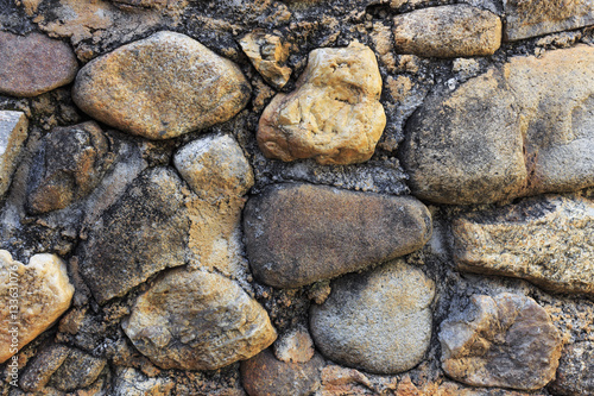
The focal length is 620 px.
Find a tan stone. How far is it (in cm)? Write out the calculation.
Location: (160, 88)
Opposite edges: (73, 88), (248, 86)
Span in the image = sqrt((248 - 73)^2 + (88 - 86)^2) = 175 px
Actual span ≈ 21.7 cm
Distance from the camera = focal length * actual span / span in the image = 620 * 21.7 / 175 = 76.9 cm
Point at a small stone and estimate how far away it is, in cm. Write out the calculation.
Location: (327, 231)
Opposite edges: (246, 238), (429, 224)
Span in the image = sqrt((429 - 246)^2 + (238 - 224)^2) = 184 px
Actual span ≈ 23.5 cm
Distance from the camera = focal length * actual span / span in the image = 620 * 23.5 / 184 = 79.2 cm
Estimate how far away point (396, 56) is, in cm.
81.2
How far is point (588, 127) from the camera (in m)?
0.841
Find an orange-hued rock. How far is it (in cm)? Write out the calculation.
Location: (328, 110)
Opposite edges: (269, 157), (377, 67)
Span in the image = sqrt((377 - 269)^2 + (157 - 67)^2) = 141 px
Actual span ≈ 17.8 cm
Distance from the camera = focal length * actual span / span in the image = 620 * 17.8 / 141 = 78.3 cm
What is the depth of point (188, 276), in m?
0.776
